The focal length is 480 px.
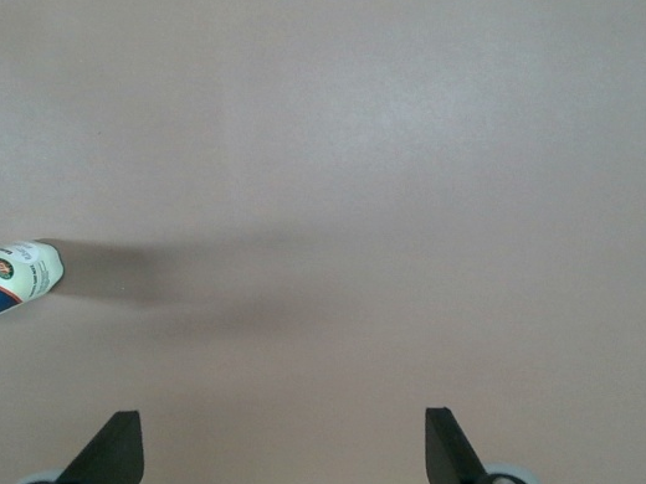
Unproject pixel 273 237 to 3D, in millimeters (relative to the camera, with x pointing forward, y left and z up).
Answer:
(618, 63, 5)

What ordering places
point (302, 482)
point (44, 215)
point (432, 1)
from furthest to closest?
point (302, 482) → point (44, 215) → point (432, 1)

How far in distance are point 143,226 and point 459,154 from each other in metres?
0.411

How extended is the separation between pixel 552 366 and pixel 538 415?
7.1cm

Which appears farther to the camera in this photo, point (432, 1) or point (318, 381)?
point (318, 381)

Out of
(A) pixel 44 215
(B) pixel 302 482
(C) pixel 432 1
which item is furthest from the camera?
(B) pixel 302 482

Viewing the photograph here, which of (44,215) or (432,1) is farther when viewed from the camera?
(44,215)

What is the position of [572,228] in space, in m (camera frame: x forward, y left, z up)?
(0.614, -0.317, 0.016)

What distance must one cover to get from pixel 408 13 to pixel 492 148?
0.633ft

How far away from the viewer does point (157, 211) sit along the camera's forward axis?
613mm

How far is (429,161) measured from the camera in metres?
0.601

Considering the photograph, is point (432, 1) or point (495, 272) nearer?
point (432, 1)

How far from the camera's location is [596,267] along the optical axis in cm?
62.2

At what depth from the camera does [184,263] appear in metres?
0.623

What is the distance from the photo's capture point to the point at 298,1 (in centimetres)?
57.2

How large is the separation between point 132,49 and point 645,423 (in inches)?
32.85

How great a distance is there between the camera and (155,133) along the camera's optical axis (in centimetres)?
59.7

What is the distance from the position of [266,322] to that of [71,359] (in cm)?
27.3

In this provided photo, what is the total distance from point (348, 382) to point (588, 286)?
339mm

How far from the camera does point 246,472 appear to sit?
671mm

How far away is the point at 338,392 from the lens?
65.2cm

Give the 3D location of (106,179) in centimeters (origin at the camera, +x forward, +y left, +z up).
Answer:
(60.6, 27.6, 8.0)

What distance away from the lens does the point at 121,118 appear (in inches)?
23.41
